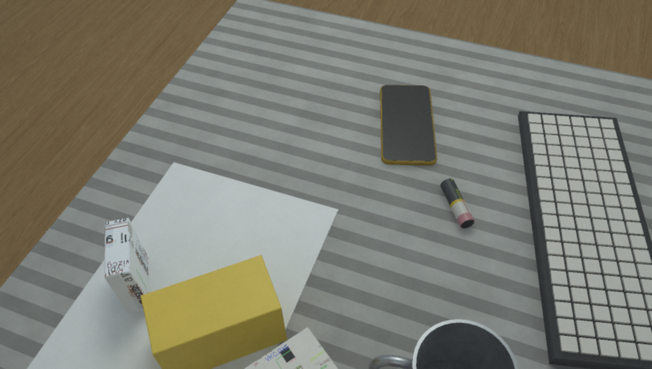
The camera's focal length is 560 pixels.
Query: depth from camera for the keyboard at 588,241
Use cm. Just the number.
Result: 64
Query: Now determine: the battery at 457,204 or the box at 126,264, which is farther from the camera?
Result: battery
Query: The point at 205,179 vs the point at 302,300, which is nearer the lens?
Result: point at 302,300
